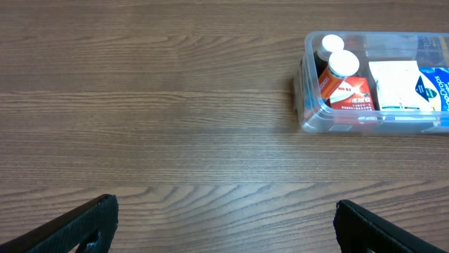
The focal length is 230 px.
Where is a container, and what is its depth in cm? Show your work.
Location: (374, 46)
Edge pixels: (371, 32), (371, 133)
Size in the image = 133 - 32 = 101 px
Actual size ≈ 15.2 cm
Distance from the camera = focal length * actual size / size in the image = 230 * 15.2 / 101 = 34.6 cm
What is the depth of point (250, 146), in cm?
36.4
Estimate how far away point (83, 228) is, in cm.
7.3
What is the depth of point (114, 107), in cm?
38.0
